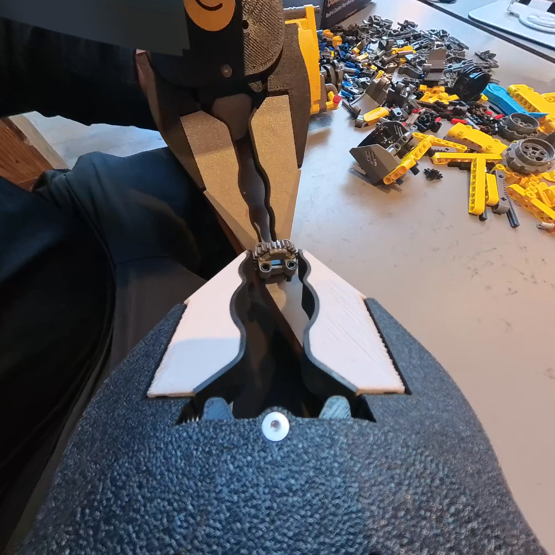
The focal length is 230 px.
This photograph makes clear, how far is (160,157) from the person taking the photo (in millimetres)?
361

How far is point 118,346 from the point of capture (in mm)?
223

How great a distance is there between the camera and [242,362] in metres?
0.071

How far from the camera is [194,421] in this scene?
6.4 centimetres

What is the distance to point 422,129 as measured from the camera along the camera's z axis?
26.2 cm

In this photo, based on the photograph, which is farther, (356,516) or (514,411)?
(514,411)

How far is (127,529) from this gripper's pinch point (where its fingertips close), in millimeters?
129

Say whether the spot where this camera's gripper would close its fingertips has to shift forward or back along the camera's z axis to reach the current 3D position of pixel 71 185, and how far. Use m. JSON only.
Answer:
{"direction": "forward", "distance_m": 0.160}

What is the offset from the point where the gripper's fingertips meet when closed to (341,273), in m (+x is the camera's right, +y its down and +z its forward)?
(0.049, 0.011, 0.024)

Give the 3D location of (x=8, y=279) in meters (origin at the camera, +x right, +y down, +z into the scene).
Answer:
(-0.185, 0.001, 0.160)

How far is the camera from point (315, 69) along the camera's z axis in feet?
0.707

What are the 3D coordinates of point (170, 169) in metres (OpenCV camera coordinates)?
(-0.161, -0.163, 0.351)

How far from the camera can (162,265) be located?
0.281 m

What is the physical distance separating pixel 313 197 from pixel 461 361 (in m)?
0.166

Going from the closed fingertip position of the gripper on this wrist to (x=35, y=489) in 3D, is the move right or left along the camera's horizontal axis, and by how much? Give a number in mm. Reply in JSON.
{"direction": "left", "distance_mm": 182}

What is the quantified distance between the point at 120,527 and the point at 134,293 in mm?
250

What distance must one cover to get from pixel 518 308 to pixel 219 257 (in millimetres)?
314

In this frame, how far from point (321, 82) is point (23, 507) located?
1.433 feet

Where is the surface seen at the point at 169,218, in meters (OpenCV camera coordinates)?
(-0.148, -0.081, 0.319)

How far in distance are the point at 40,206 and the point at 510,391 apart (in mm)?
395

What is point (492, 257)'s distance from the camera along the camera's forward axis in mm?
189

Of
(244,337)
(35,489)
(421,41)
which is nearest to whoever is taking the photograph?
(244,337)

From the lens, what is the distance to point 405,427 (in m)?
0.055

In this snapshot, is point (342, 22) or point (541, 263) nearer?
point (541, 263)

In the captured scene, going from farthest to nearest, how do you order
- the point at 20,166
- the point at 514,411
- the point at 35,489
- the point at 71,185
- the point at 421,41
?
the point at 20,166
the point at 421,41
the point at 71,185
the point at 35,489
the point at 514,411

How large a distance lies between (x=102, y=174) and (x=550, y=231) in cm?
51.1

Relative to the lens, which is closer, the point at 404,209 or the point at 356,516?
the point at 356,516
